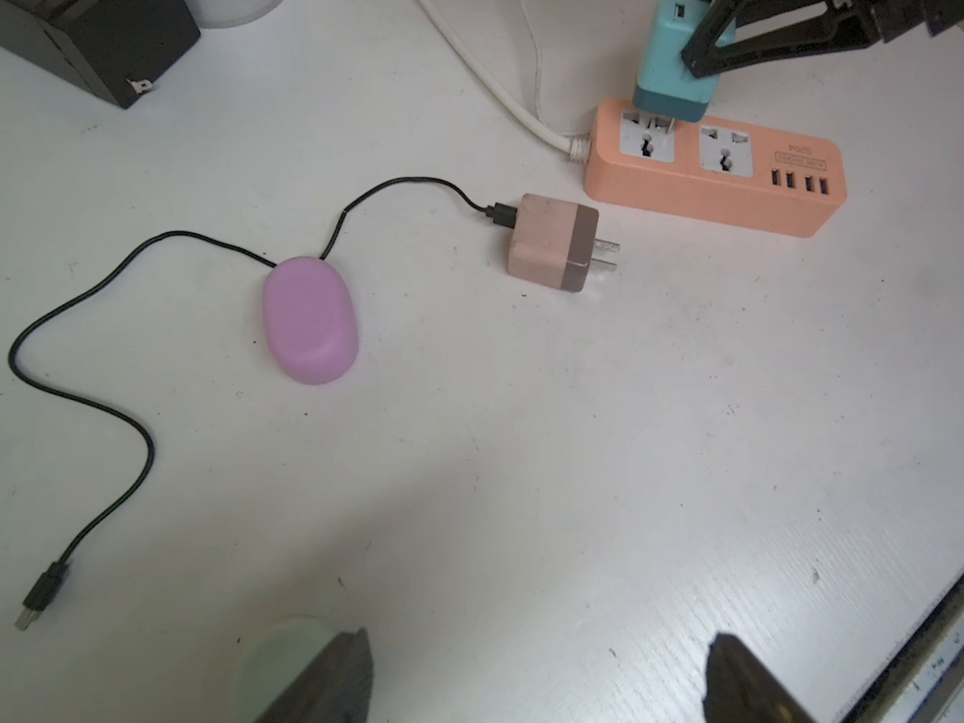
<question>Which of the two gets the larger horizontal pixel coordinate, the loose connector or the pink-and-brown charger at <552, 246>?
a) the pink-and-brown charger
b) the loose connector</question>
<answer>a</answer>
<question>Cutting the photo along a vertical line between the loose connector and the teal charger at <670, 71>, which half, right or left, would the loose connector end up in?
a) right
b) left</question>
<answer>b</answer>
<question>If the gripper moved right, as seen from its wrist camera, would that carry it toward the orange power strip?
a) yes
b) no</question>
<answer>a</answer>
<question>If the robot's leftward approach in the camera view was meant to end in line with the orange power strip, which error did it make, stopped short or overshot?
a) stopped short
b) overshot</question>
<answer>b</answer>
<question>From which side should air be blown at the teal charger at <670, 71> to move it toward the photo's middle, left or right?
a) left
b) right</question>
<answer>b</answer>
